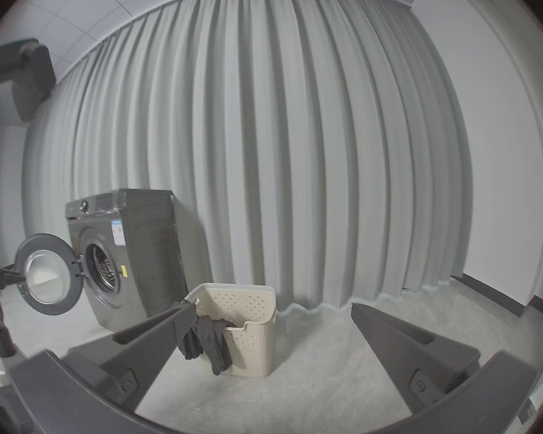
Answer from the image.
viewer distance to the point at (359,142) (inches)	34.0
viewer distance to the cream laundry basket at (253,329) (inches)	19.4
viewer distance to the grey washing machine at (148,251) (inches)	26.9
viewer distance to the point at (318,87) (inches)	33.2
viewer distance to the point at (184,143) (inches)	36.7
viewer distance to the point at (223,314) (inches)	30.3
